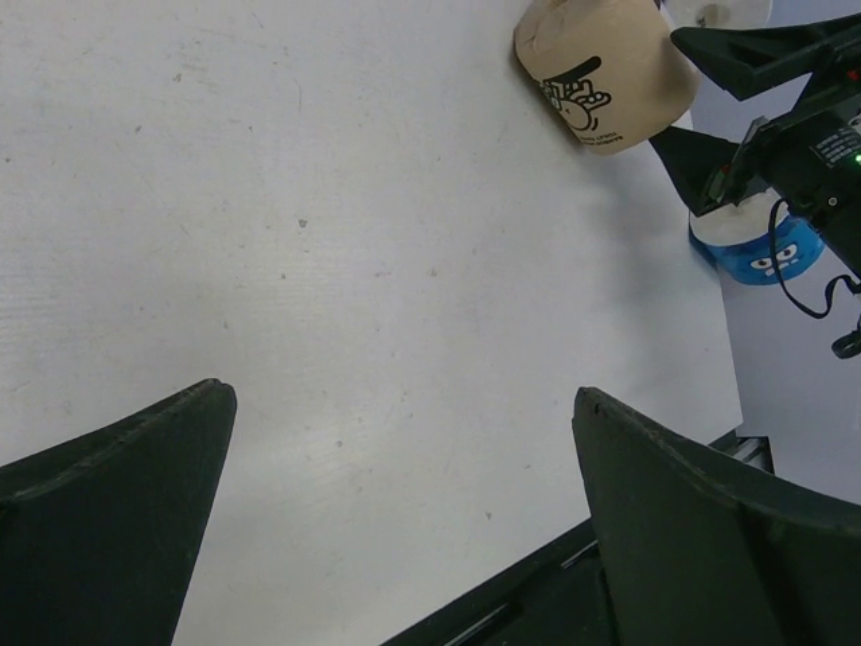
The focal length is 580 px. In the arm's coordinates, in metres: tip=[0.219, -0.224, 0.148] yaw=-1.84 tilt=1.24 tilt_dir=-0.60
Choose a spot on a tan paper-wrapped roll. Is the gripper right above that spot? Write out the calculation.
Tan paper-wrapped roll: pixel (603, 61)
Going straight down, the gripper lands at: (184, 419)
Error right in the image ≈ 0.237 m
Error up in the image ≈ 0.258 m
Image right, in the arm's axes = (cos(yaw), sin(yaw)) = (cos(-1.84), sin(-1.84)) = (-0.266, -0.964)
Image up, in the arm's axes = (-sin(yaw), cos(yaw)) = (0.964, -0.266)
Move = error right × image right + error up × image up = 0.237 × (-0.266, -0.964) + 0.258 × (0.964, -0.266) = (0.186, -0.297) m
Goal = tip + move = (0.219, -0.224) + (0.186, -0.297) = (0.405, -0.521) m
Distance to move = √(0.186² + (-0.297)²) = 0.350 m
Lined up (within 0.02 m)? 0.350 ≥ 0.02, so no
